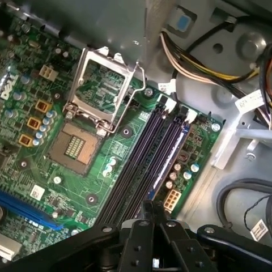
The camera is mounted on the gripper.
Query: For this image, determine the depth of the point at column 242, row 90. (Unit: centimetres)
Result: The estimated depth of the point at column 242, row 90 from the camera is 21.4 centimetres.
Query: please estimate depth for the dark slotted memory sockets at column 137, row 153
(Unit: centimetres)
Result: Seen from the camera, the dark slotted memory sockets at column 137, row 153 lies at a depth of 21.1 centimetres.
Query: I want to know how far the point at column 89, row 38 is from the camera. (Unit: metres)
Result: The point at column 89, row 38 sits 0.194 metres from the camera.
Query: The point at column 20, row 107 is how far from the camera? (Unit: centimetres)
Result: The point at column 20, row 107 appears at a camera distance of 21.7 centimetres.
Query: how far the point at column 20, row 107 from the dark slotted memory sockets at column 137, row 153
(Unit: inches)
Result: The vector from the point at column 20, row 107 to the dark slotted memory sockets at column 137, row 153 has a length of 4.8 inches.
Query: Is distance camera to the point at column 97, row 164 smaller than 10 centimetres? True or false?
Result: False
